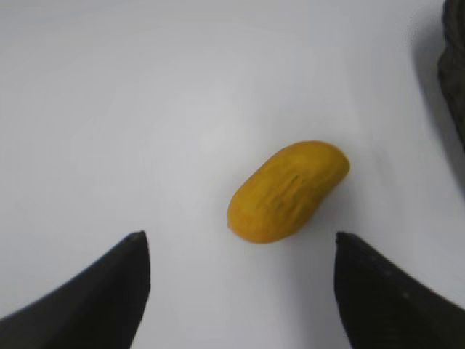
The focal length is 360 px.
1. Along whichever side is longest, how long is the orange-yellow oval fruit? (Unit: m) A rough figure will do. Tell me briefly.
Around 0.11 metres long.
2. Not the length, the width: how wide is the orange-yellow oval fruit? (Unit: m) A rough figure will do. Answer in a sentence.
It measures about 0.06 metres.
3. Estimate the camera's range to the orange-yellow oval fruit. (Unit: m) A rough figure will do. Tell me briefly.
Around 0.28 metres.
